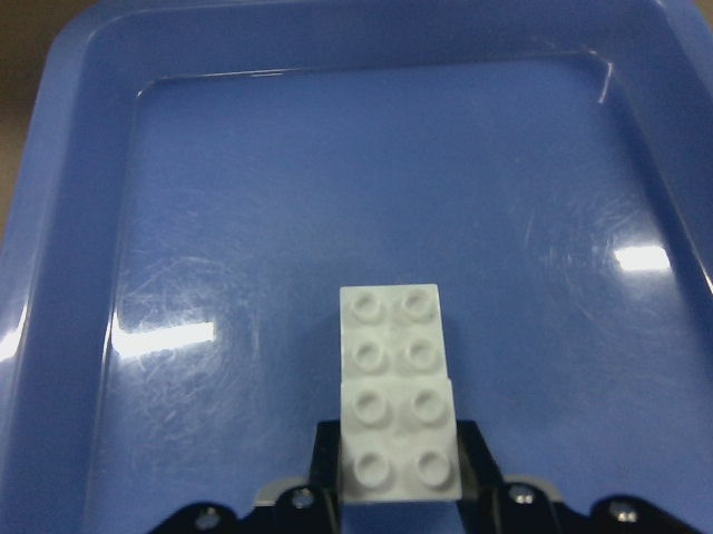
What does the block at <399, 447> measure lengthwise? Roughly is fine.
6 centimetres.

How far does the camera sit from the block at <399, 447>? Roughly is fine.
14 centimetres.

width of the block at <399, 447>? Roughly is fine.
3 centimetres.

